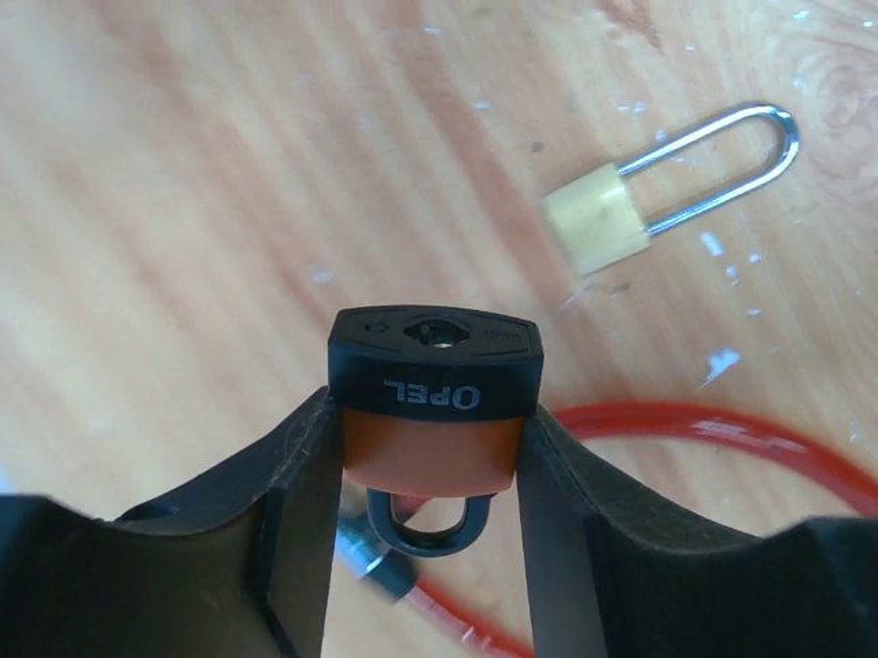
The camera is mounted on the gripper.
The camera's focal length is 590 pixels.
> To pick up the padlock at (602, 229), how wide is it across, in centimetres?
2.5 centimetres.
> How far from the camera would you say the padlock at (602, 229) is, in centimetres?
18.8 centimetres.
